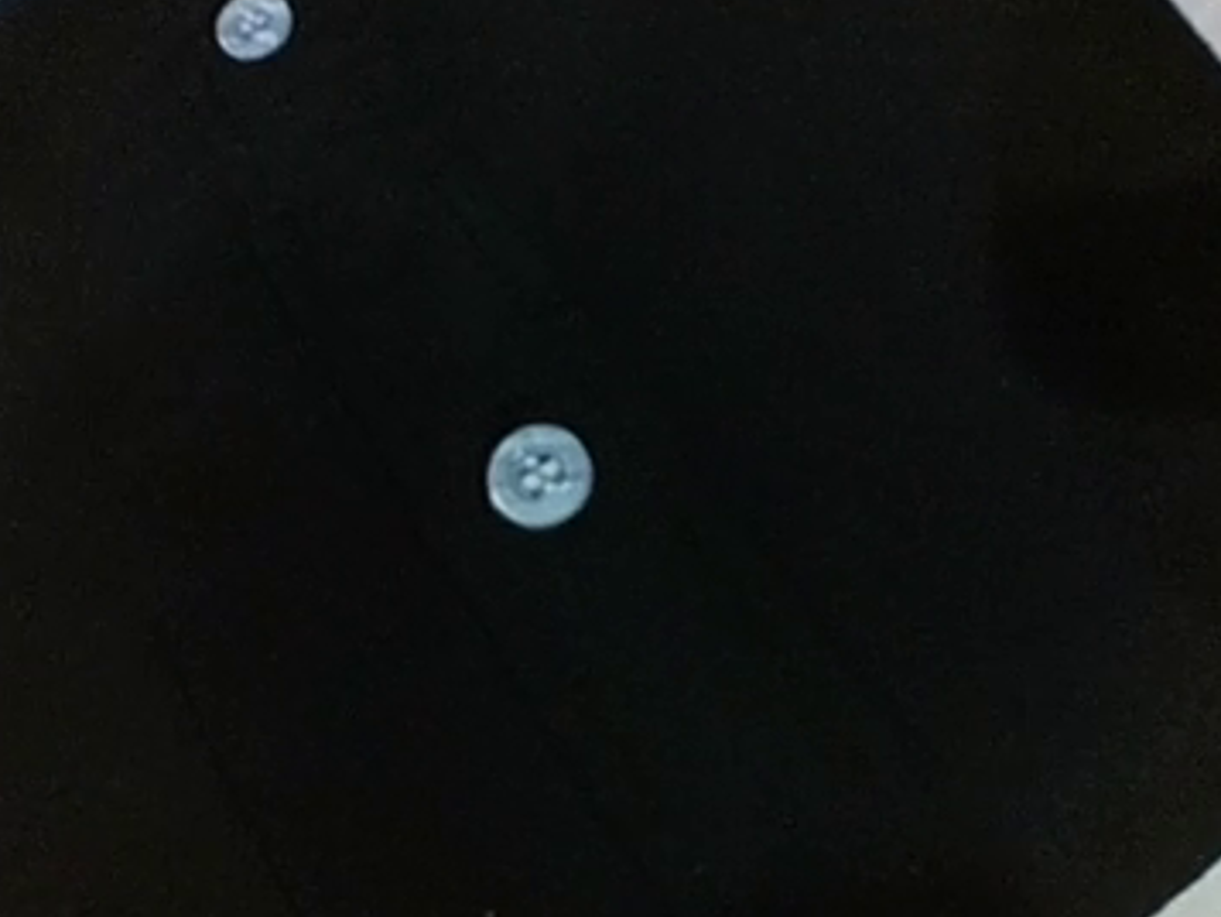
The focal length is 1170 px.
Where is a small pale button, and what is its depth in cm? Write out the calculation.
Pixel: (545, 467)
Edge pixels: (487, 477), (593, 477)
Apparent size = 593 - 487 = 106 px
Physical size ≈ 1.2 cm
Depth = focal length × physical size / apparent size = 1170 × 1.2 / 106 = 13.2 cm
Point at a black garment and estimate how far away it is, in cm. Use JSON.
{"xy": [172, 792], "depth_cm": 11.9}
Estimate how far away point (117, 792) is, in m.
0.119
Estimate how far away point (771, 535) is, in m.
0.129
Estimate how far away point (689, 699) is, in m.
0.123
